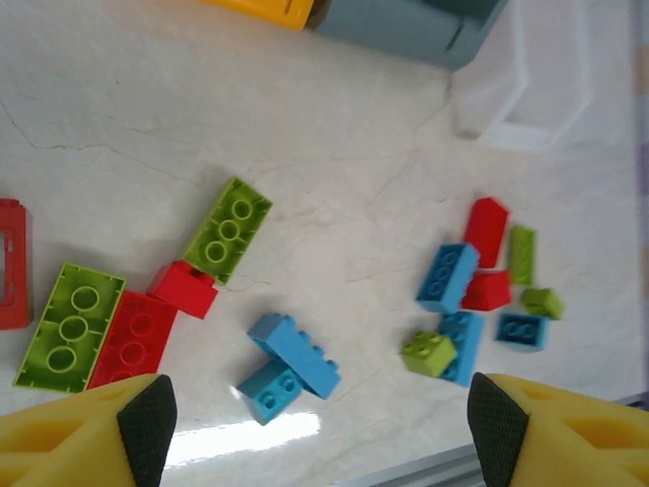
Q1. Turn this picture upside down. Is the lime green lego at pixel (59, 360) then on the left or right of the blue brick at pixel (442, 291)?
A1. right

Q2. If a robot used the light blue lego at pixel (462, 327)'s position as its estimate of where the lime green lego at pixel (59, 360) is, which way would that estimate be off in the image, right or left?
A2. right

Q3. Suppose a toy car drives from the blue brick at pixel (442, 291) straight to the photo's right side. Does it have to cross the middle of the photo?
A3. no

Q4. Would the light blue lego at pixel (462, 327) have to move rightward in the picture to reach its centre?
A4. no

